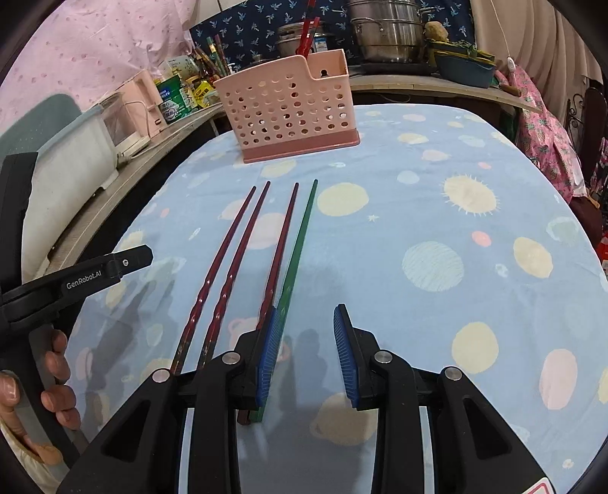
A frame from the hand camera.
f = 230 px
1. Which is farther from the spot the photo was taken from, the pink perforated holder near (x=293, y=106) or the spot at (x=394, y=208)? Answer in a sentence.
Comparing the spot at (x=394, y=208) and the pink perforated holder near (x=293, y=106), the more distant object is the pink perforated holder near (x=293, y=106).
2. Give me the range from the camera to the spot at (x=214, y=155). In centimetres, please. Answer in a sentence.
The range from the camera to the spot at (x=214, y=155) is 41.6 cm.
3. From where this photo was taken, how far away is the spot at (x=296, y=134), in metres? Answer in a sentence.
The camera sees the spot at (x=296, y=134) at a depth of 0.301 m.
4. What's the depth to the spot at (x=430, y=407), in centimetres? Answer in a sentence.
Seen from the camera, the spot at (x=430, y=407) lies at a depth of 6.1 cm.
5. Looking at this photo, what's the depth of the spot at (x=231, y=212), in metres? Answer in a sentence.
The z-distance from the camera to the spot at (x=231, y=212) is 0.260 m.
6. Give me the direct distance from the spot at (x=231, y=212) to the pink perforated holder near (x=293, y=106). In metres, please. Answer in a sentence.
Measured point to point, the spot at (x=231, y=212) and the pink perforated holder near (x=293, y=106) are 0.163 m apart.
